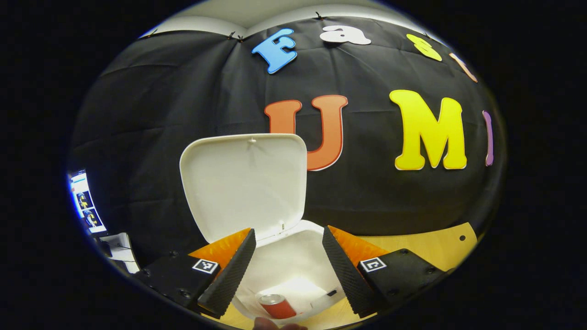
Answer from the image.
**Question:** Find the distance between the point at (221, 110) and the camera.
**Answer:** Looks like 551 mm.

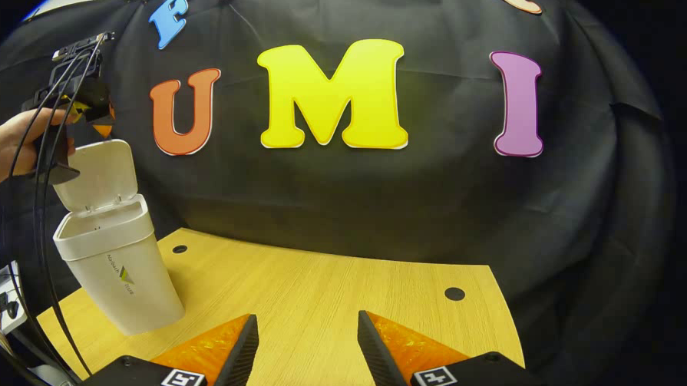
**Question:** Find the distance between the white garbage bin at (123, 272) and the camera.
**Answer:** Looks like 272 mm.

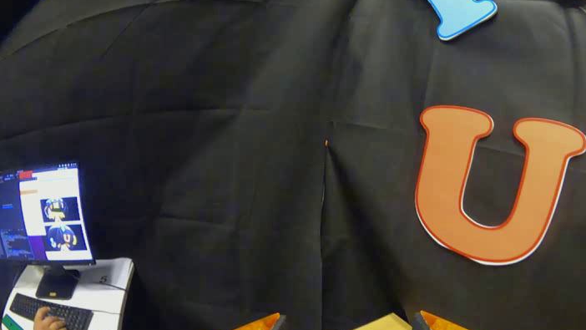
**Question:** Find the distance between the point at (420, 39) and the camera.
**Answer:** Looks like 479 mm.

